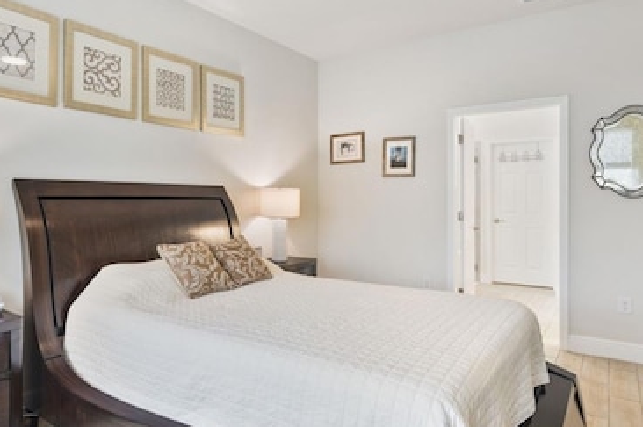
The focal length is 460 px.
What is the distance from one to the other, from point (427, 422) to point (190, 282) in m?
1.57

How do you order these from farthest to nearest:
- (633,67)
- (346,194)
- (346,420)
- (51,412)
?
(346,194) → (633,67) → (51,412) → (346,420)

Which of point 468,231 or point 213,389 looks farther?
point 468,231

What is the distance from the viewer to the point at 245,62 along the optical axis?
409 cm

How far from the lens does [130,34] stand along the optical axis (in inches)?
117

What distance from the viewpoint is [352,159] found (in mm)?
5066

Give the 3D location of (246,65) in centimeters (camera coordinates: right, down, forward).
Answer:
(-70, -135, 412)

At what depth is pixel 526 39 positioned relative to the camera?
4.28m

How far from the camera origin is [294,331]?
1.88 metres

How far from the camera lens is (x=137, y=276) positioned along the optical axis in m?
2.39

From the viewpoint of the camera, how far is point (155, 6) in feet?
10.4

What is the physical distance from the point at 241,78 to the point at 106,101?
146 centimetres

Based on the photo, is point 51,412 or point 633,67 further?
point 633,67

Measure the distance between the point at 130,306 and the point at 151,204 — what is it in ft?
3.47

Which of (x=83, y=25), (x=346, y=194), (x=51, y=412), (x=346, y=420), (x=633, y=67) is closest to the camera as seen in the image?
(x=346, y=420)

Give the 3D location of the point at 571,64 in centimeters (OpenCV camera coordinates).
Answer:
(198, -123, 413)

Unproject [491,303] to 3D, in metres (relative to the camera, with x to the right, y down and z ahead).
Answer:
(0.82, 0.44, 2.52)

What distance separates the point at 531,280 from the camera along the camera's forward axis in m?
7.24

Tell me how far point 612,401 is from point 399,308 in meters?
1.78

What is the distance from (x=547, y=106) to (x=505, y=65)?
1.67 feet

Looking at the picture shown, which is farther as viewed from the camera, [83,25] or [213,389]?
[83,25]

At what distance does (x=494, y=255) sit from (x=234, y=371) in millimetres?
6481

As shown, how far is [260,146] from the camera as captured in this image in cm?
434
